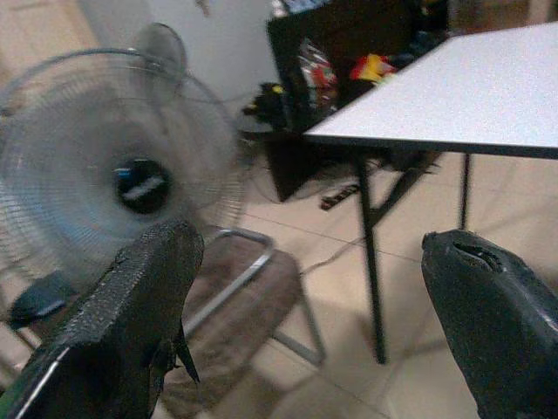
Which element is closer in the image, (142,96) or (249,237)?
(142,96)

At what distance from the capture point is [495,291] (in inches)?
2.75

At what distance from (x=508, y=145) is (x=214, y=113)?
0.466 meters

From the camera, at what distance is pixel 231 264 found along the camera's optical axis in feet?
2.649

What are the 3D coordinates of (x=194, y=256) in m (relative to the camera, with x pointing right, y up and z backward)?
(-0.023, -0.012, -0.093)

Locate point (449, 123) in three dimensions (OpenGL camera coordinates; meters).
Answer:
(0.253, 0.129, -0.536)

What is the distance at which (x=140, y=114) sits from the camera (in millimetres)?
576

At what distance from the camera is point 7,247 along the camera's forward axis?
52.4cm

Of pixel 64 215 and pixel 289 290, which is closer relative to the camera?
pixel 64 215

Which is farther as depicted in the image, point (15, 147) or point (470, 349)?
point (15, 147)

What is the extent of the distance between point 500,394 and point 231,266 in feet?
2.481

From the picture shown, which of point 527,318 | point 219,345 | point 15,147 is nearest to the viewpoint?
point 527,318

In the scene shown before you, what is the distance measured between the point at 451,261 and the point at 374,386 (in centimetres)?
93.1

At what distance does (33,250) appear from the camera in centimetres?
53.8

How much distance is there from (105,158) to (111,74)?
13.1cm

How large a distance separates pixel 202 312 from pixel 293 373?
421 millimetres

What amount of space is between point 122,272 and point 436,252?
0.242ft

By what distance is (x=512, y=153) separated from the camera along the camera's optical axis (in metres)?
0.447

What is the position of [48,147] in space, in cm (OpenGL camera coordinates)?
(-34.6, 9.1, -52.3)

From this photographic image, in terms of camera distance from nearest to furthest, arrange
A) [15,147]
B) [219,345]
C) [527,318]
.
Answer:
[527,318] < [15,147] < [219,345]

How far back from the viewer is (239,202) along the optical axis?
2.453 ft

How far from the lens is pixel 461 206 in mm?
1119

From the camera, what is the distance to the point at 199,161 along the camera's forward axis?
0.644 metres
